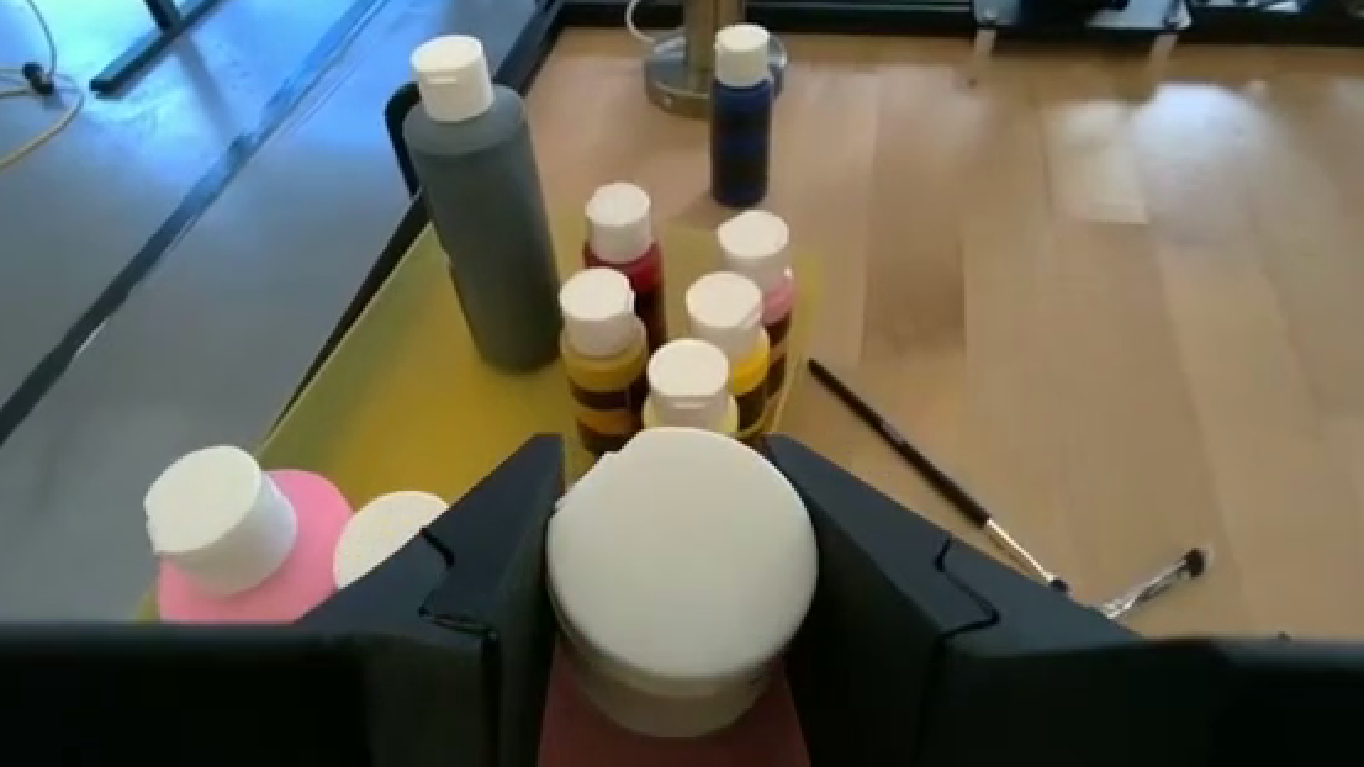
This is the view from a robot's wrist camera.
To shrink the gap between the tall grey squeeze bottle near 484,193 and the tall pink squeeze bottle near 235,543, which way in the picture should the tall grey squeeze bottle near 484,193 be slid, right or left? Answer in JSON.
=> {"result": "left"}
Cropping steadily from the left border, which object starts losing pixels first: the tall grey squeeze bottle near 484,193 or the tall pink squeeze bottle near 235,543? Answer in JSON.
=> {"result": "the tall pink squeeze bottle"}
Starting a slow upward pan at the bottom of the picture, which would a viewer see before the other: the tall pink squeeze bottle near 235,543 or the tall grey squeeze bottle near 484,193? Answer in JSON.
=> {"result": "the tall pink squeeze bottle"}
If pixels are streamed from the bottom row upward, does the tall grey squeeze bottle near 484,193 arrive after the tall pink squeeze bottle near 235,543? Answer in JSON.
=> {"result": "yes"}
